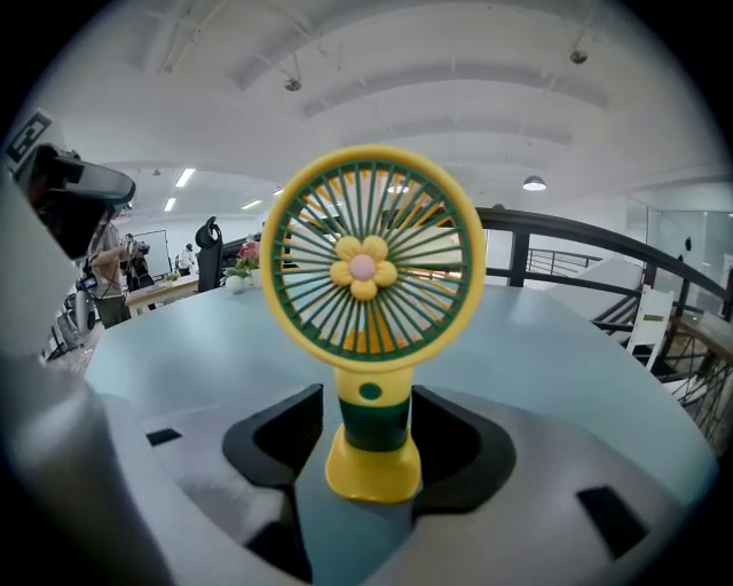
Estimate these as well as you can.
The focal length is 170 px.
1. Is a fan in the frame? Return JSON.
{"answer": true}
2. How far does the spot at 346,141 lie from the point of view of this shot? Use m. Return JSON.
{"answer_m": 3.36}
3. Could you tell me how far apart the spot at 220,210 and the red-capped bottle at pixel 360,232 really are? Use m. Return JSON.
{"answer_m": null}
